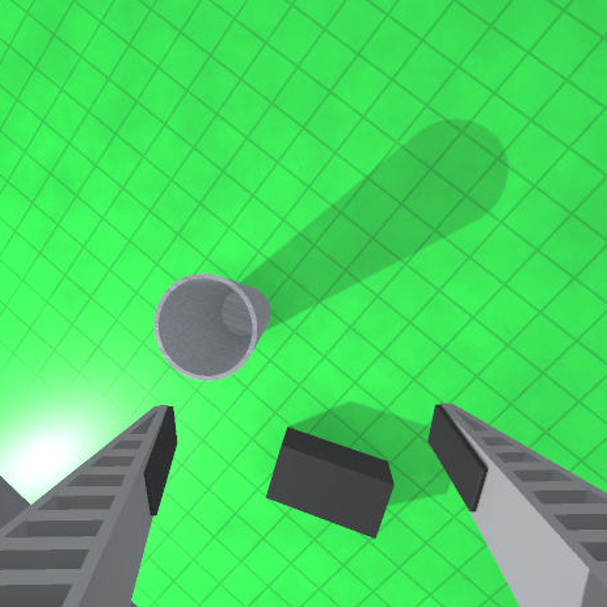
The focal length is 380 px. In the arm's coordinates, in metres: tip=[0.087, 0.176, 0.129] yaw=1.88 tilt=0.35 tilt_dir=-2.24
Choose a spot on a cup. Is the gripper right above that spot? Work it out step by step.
Cup: pixel (210, 325)
Where the gripper would land: (323, 337)
Error right in the image ≈ -0.090 m
Error up in the image ≈ 0.012 m
Image right, in the arm's axes = (cos(yaw), sin(yaw)) = (cos(1.88), sin(1.88)) = (-0.304, 0.953)
Image up, in the arm's axes = (-sin(yaw), cos(yaw)) = (-0.953, -0.304)
Move = error right · image right + error up · image up = -0.090 · (-0.304, 0.953) + 0.012 · (-0.953, -0.304) = (0.016, -0.089) m
New position = tip + move = (0.087, 0.176) + (0.016, -0.089) = (0.103, 0.087) m
Distance to move = √(0.016² + (-0.089)²) = 0.090 m
Lined up (within 0.02 m)? 0.090 ≥ 0.02, so no
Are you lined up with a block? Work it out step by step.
Block: pixel (332, 483)
Where the gripper would land: (323, 337)
Error right in the image ≈ 0.009 m
Error up in the image ≈ -0.108 m
Image right, in the arm's axes = (cos(yaw), sin(yaw)) = (cos(1.88), sin(1.88)) = (-0.304, 0.953)
Image up, in the arm's axes = (-sin(yaw), cos(yaw)) = (-0.953, -0.304)
Move = error right · image right + error up · image up = 0.009 · (-0.304, 0.953) + (-0.108) · (-0.953, -0.304) = (0.100, 0.041) m
New position = tip + move = (0.087, 0.176) + (0.100, 0.041) = (0.187, 0.217) m
Distance to move = √(0.100² + 0.041²) = 0.108 m
Lined up (within 0.02 m)? 0.108 ≥ 0.02, so no
